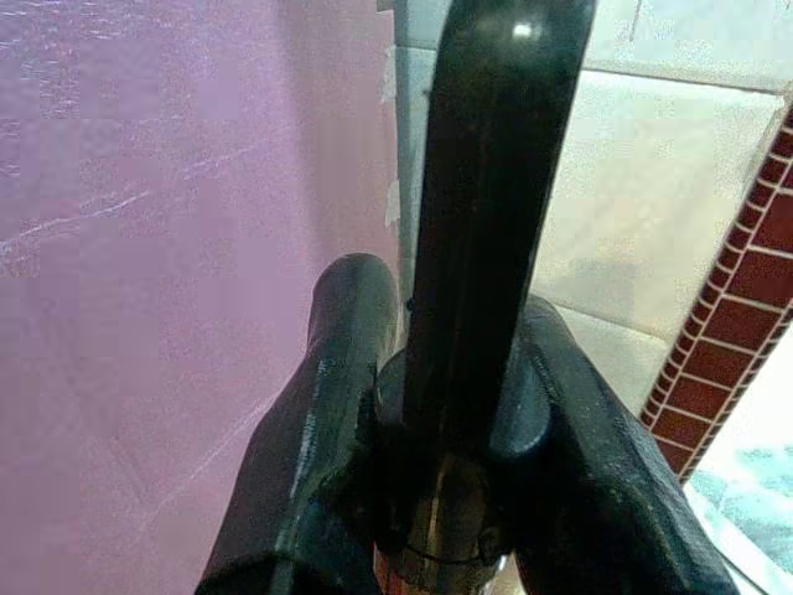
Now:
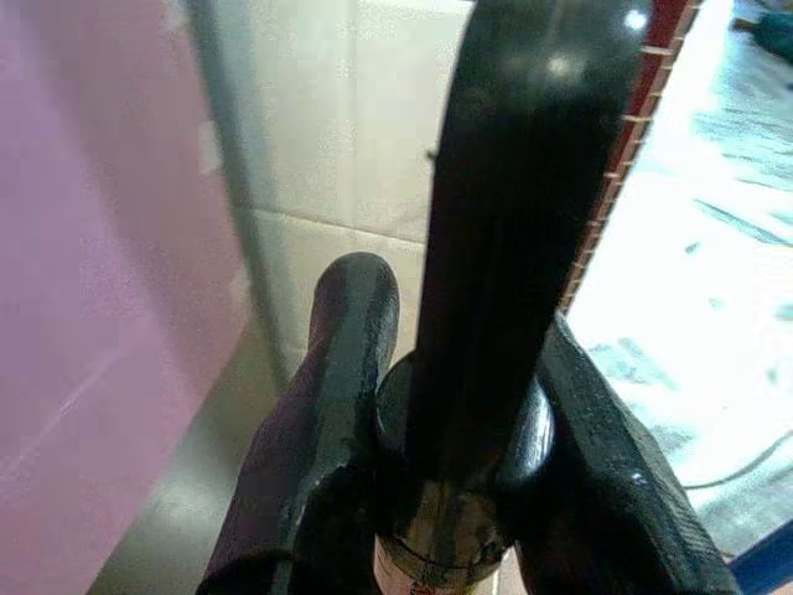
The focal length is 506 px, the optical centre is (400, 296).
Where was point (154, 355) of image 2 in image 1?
hidden
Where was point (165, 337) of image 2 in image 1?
hidden
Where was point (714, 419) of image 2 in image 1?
out of view
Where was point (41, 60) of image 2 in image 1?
[284, 125]
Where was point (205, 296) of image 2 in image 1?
hidden
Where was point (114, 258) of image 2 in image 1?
[301, 290]
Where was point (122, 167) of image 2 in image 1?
[320, 214]
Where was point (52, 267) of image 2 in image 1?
[259, 291]
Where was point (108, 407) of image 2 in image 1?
hidden
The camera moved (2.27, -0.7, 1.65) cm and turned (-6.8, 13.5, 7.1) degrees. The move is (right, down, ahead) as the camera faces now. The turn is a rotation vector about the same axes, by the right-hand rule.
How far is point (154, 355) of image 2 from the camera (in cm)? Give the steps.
Match in image 1: hidden, so can't triangulate
Depth by eye ≈ 35.5 cm
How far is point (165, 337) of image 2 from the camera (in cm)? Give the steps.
Match in image 1: hidden, so can't triangulate
Depth by eye ≈ 36.3 cm
